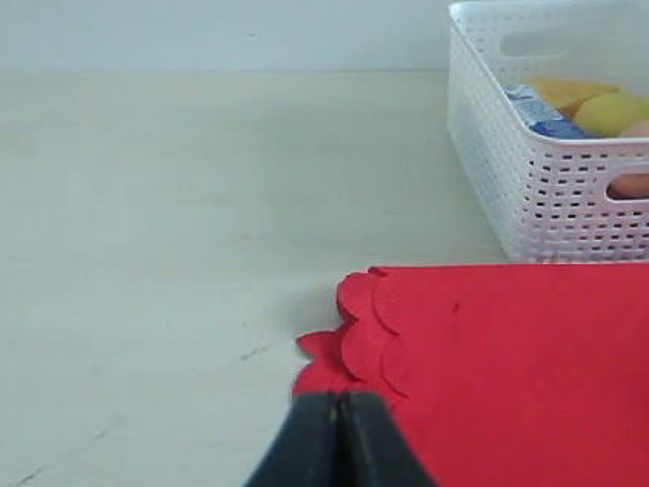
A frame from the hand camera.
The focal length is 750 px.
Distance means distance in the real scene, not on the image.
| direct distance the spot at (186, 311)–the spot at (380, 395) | 12 cm |
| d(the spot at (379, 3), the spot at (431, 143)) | 15 cm |
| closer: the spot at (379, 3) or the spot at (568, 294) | the spot at (568, 294) |
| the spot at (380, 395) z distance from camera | 35 cm |
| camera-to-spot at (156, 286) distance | 42 cm |
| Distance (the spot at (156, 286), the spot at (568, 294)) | 22 cm |
